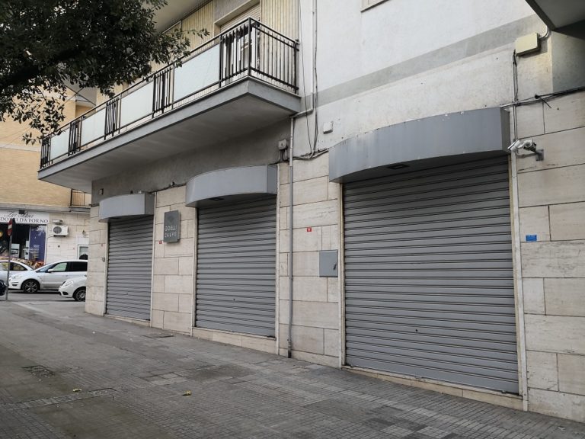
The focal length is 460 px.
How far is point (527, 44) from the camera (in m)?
5.426
